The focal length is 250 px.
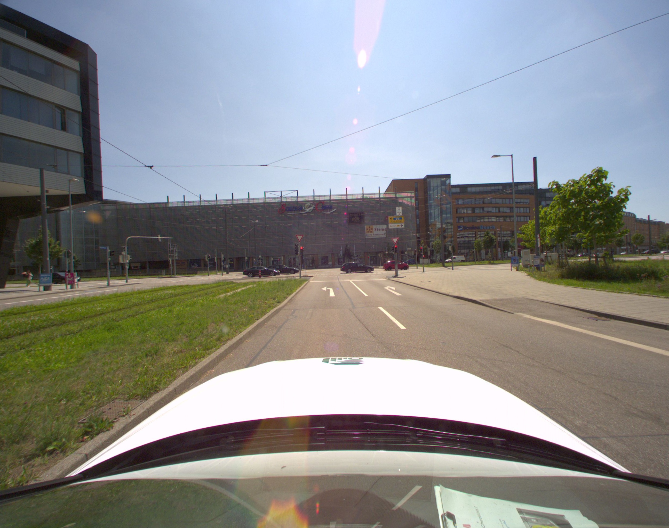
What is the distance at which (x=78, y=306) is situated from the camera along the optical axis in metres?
10.4

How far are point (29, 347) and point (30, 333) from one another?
212 centimetres

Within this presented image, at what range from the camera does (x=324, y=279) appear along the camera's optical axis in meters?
24.0

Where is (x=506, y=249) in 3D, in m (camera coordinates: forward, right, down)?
(79.86, 53.24, -4.22)

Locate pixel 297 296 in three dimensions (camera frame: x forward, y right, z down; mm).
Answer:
(11821, -1979, 1592)

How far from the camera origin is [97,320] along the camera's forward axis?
708 cm

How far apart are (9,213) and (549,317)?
130 ft

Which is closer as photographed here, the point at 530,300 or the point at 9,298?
the point at 530,300

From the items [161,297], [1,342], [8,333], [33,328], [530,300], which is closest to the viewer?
[1,342]

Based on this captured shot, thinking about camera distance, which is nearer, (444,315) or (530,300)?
(444,315)

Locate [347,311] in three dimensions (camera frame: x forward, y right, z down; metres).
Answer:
(7.96, 0.25, 1.54)

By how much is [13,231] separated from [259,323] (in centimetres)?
3336

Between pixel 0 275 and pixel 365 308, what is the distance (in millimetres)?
35349

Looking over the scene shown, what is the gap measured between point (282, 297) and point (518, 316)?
8335mm

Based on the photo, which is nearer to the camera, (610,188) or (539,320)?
(539,320)

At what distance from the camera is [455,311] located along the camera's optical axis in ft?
25.5

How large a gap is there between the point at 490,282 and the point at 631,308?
741 cm

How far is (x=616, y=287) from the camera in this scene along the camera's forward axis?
31.2 feet

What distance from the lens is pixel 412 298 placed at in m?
10.8

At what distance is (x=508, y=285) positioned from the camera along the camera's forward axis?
12.4 m

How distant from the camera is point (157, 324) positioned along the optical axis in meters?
6.19

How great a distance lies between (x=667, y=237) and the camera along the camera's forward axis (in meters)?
62.4

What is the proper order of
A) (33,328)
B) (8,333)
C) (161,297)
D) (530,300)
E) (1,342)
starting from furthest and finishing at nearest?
(161,297), (530,300), (33,328), (8,333), (1,342)
